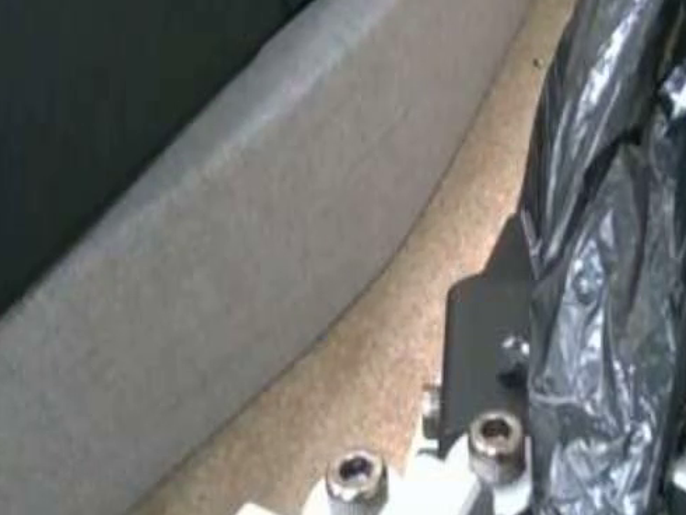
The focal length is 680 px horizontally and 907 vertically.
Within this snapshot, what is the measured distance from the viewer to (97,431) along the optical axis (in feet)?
1.51

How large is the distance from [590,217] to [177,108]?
1.145 feet

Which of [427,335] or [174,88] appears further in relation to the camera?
[427,335]

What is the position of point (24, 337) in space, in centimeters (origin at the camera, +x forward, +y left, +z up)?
(39.9, 16.8, -3.3)

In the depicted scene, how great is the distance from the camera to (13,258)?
0.37 meters

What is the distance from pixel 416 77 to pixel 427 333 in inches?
5.95

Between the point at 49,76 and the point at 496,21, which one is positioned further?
the point at 496,21

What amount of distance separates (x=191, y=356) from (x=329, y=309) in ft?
0.38

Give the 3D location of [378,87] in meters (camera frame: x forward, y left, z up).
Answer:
(0.502, -0.028, 0.092)

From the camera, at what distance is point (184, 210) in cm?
42.6

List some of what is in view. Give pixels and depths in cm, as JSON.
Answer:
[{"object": "black bag", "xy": [618, 227], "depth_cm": 9.5}]

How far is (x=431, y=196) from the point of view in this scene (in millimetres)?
606

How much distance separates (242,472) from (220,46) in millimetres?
226

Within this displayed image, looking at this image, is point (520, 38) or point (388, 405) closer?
point (388, 405)

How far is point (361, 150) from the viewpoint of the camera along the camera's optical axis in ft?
1.67

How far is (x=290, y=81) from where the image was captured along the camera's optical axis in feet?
1.47

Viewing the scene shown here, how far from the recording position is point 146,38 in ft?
1.27

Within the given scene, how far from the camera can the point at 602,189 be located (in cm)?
9.7
